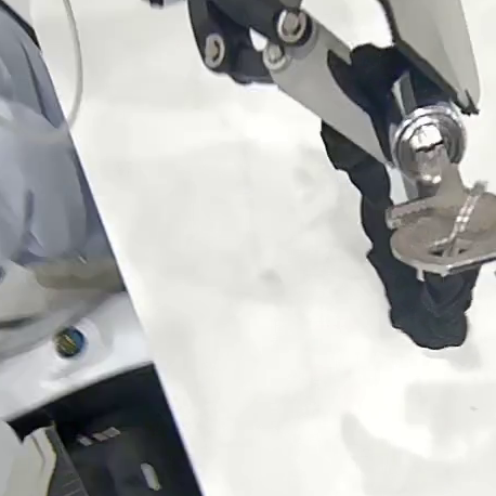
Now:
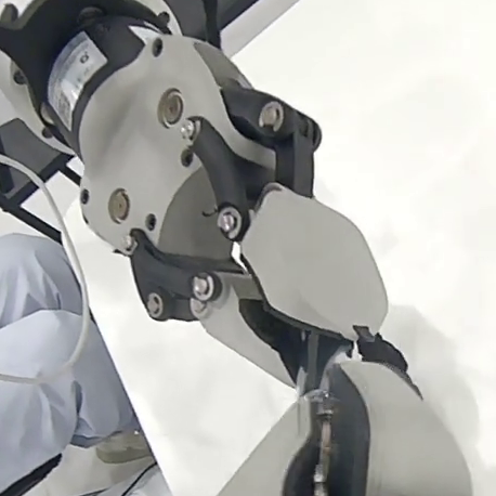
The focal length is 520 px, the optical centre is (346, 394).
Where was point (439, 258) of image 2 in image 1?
hidden
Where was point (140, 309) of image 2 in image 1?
[118, 116]
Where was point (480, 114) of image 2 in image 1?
out of view
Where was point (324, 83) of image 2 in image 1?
out of view
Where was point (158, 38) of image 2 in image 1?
out of view
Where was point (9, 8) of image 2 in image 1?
out of view
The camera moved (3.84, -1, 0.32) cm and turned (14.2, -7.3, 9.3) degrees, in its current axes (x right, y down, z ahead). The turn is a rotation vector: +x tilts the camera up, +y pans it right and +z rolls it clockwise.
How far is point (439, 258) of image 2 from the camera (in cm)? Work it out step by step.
Same point in image 1: hidden, so can't triangulate
Depth by eye ≈ 42.9 cm
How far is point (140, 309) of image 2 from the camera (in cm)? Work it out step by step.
Same point in image 1: (118, 116)
Lens distortion: too large to triangulate
Depth by eye ≈ 52.1 cm
